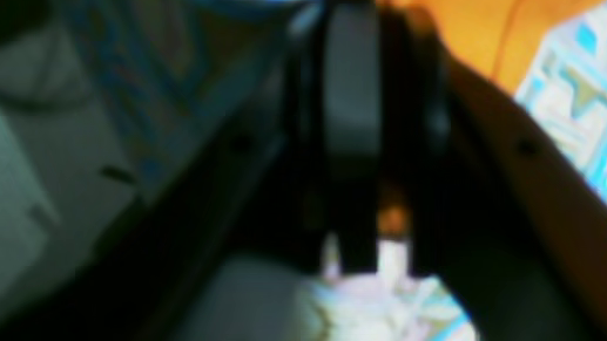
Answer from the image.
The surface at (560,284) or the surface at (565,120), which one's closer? The surface at (560,284), it seems.
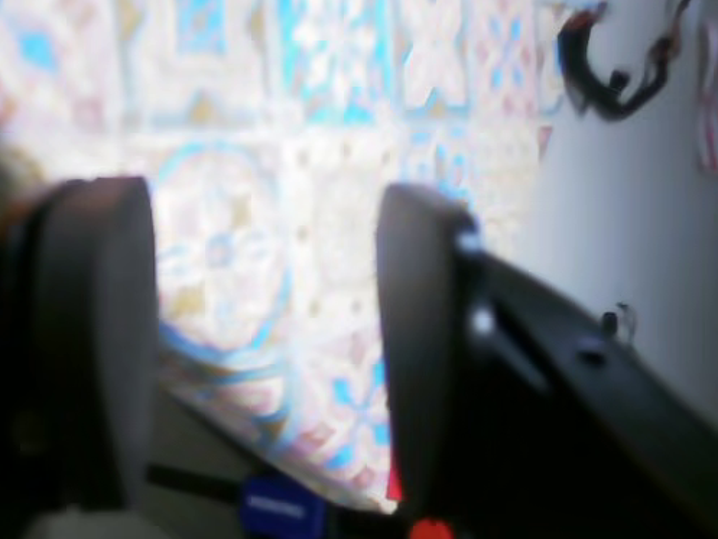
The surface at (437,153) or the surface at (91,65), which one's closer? The surface at (91,65), it seems.
